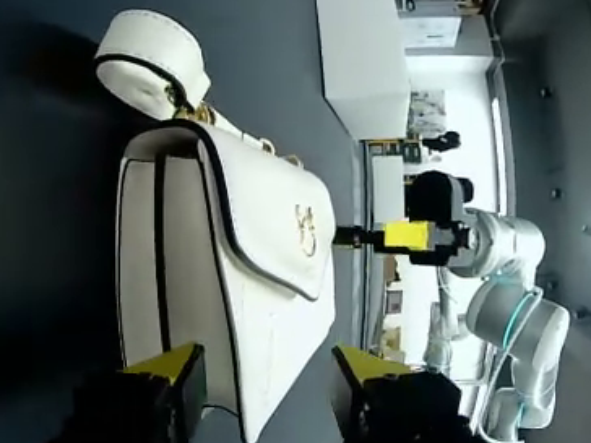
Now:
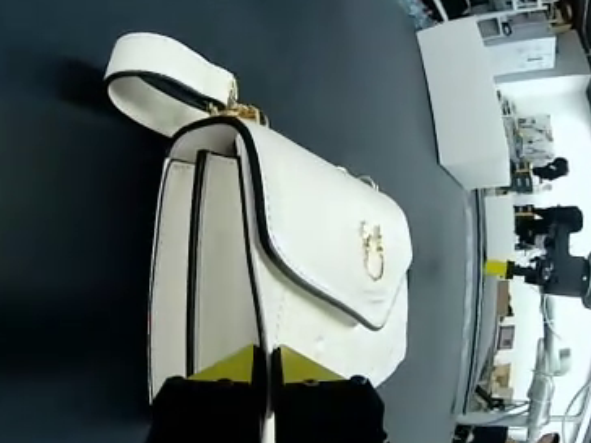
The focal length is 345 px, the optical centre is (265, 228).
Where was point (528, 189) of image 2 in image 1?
[416, 159]
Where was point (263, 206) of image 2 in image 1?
moved
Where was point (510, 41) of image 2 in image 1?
[412, 16]
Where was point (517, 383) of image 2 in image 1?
[409, 347]
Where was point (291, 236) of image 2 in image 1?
moved
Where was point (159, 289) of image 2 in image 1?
moved
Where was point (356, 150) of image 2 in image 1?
[202, 27]
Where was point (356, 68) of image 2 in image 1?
out of view
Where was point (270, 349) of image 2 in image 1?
moved
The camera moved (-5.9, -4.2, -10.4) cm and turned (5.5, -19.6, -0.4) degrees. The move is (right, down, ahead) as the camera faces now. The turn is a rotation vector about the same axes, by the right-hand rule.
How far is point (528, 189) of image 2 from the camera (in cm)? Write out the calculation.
In image 1: (416, 159)
Lens distortion: too large to triangulate
Estimated depth ~ 433.6 cm
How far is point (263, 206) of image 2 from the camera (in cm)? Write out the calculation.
In image 1: it moved, so can't triangulate
Estimated depth ~ 11.4 cm
